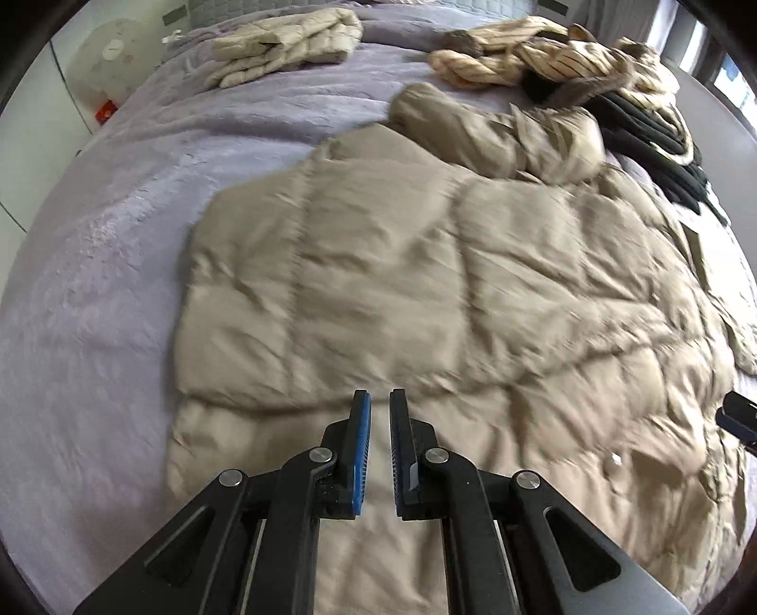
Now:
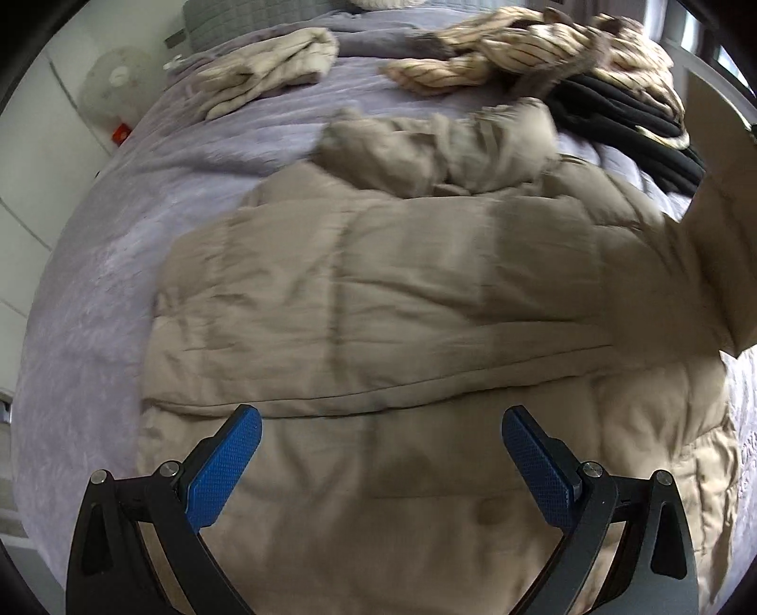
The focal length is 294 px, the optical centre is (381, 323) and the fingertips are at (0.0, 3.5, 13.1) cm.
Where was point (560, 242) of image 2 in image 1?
[626, 236]
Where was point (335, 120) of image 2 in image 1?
[412, 93]
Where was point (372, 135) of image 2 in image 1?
[463, 113]
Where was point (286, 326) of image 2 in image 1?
[416, 292]
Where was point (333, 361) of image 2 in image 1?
[475, 330]
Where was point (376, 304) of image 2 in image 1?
[509, 274]
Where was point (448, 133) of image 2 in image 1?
[524, 126]
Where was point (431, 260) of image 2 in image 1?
[544, 239]
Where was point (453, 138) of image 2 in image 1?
[529, 132]
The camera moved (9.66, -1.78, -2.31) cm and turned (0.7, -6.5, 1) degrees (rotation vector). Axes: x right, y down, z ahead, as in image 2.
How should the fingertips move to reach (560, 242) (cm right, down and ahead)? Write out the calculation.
Match in image 1: (626, 236)
Lens distortion: too large to triangulate
Estimated depth ≈ 17.2 cm
Right of the camera ≈ 12.6 cm
Down from the camera ≈ -5.7 cm
Offset = (right, down, depth) − fingertips = (12.6, -5.7, 17.2) − (0.0, 3.5, 13.1) = (12.6, -9.2, 4.1) cm
Between the fingers? no
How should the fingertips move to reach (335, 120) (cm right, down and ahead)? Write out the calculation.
Match in image 1: (412, 93)
Lens distortion: too large to triangulate
Estimated depth ≈ 23.4 cm
Right of the camera ≈ -4.5 cm
Down from the camera ≈ -19.8 cm
Offset = (right, down, depth) − fingertips = (-4.5, -19.8, 23.4) − (0.0, 3.5, 13.1) = (-4.5, -23.3, 10.3) cm
Between the fingers? no
